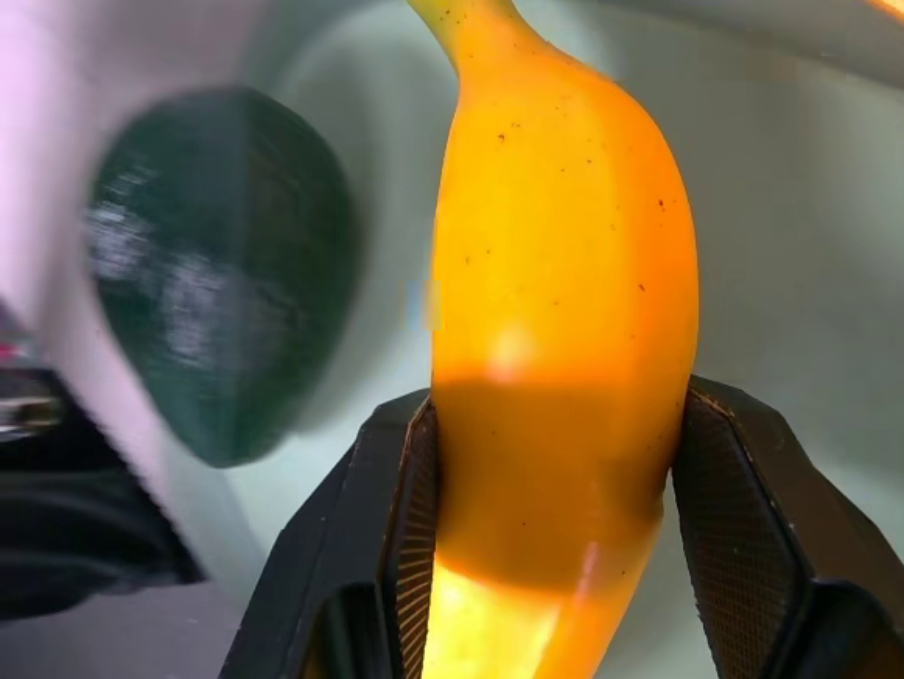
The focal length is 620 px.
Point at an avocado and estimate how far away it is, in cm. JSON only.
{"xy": [223, 234], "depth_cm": 12.0}
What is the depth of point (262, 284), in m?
0.125
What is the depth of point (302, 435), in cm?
17.2
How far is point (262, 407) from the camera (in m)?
0.143
